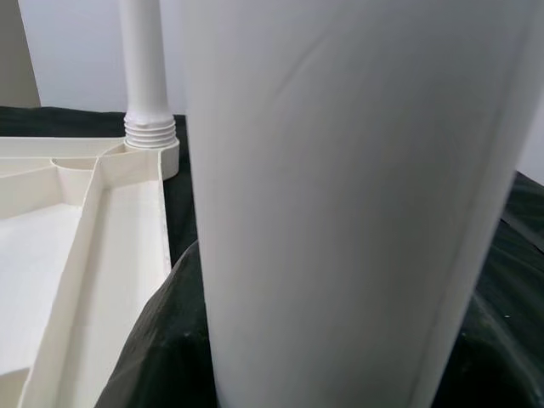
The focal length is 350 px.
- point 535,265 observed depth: 27.5 cm
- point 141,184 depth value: 33.0 cm
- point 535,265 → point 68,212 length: 39.0 cm
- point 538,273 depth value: 26.5 cm
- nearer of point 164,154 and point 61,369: point 61,369
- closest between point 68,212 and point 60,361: point 60,361
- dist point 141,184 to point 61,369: 20.2 cm
